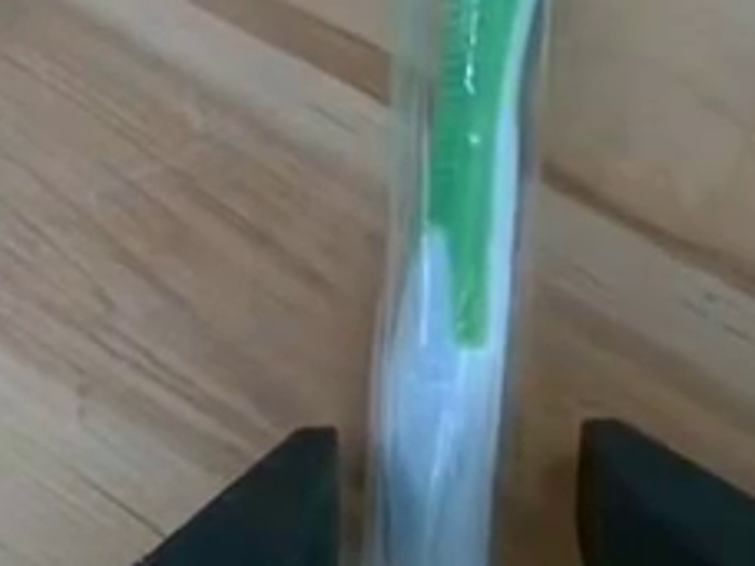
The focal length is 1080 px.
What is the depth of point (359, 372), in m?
0.108
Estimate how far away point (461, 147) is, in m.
0.103
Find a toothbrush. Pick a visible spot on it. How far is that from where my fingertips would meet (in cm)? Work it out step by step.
Where the fingertips would meet: pixel (476, 457), depth ~ 10.9 cm
Toothbrush: pixel (442, 355), depth ~ 10.1 cm
Ahead = object depth - fingertip depth = 10.1 - 10.9 = -0.8 cm
Right of the fingertips ~ -0.4 cm
Down from the fingertips ~ -1.1 cm
Straight-line distance = sqrt(ahead**2 + right**2 + down**2) = sqrt((-0.8)**2 + (-0.4)**2 + (-1.1)**2) = 1.4 cm
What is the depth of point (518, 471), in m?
0.106
